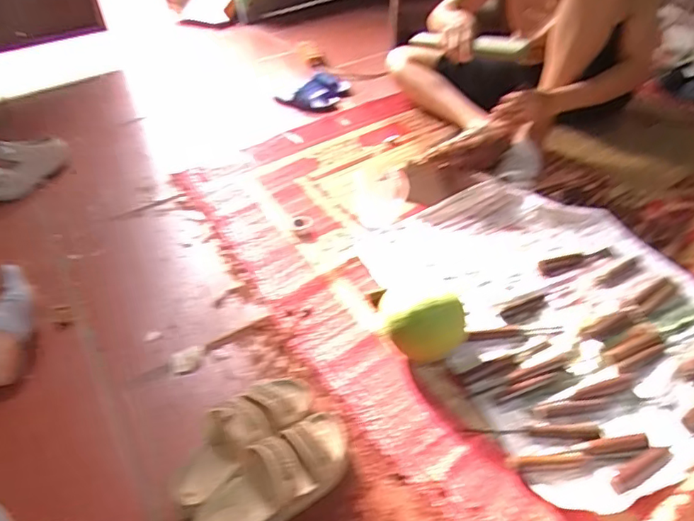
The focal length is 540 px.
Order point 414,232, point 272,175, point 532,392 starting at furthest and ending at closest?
point 272,175, point 414,232, point 532,392

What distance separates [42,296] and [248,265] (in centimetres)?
42.0

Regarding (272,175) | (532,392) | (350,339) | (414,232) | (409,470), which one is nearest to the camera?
(409,470)

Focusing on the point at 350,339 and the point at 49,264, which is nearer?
the point at 350,339

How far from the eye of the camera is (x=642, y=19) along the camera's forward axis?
1.125 m

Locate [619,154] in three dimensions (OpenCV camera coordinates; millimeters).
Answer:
(649, -251, 1287)

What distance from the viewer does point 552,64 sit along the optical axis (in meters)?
1.201

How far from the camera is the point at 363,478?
2.401 ft

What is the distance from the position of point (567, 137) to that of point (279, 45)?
1149 mm

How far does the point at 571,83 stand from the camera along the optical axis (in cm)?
120.3

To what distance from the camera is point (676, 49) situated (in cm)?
162.3

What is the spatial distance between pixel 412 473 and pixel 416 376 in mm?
171

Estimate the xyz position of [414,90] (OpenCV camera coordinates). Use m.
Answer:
(0.190, -0.477, 1.519)

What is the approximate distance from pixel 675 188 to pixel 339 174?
750mm

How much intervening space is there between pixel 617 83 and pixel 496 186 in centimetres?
34.8

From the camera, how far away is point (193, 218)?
124.7cm

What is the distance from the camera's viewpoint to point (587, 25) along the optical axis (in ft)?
3.722

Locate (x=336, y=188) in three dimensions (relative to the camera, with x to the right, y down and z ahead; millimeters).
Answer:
(-24, -168, 1275)

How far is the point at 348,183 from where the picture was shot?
4.192ft

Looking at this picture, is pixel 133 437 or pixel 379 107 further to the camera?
pixel 379 107

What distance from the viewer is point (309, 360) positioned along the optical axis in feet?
2.931

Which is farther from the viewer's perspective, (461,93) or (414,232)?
(461,93)

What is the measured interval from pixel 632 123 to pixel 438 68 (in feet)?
1.676
